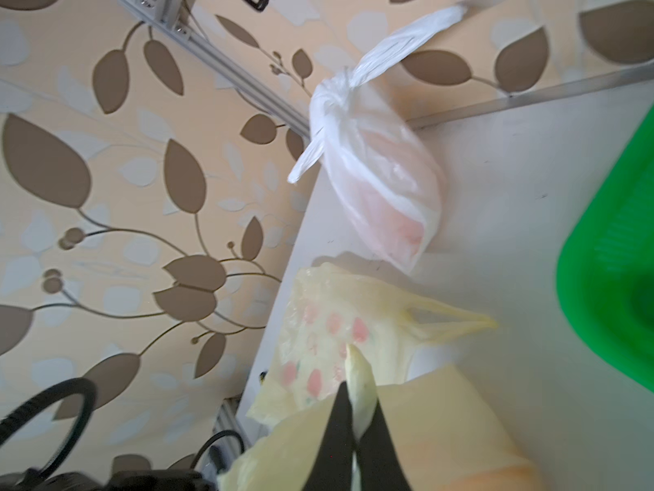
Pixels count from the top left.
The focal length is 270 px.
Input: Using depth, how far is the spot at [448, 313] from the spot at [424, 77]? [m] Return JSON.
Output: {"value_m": 0.365}
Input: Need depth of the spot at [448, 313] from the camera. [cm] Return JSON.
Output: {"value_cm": 37.0}
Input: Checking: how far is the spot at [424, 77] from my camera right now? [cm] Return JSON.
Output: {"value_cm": 45.1}
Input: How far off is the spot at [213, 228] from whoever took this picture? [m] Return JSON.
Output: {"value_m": 0.708}
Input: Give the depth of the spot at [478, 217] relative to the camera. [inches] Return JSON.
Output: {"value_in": 14.8}
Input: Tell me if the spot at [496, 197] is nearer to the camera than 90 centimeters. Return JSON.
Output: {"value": true}
